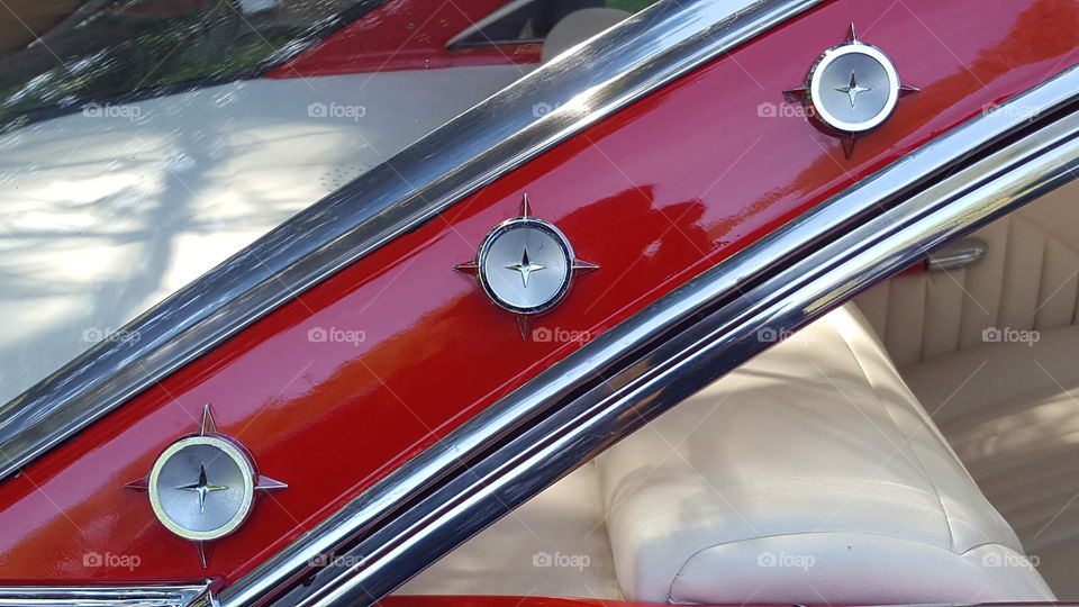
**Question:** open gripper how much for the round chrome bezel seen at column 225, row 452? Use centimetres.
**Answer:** 5.1

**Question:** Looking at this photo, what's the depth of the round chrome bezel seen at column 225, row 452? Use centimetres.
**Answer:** 72.9

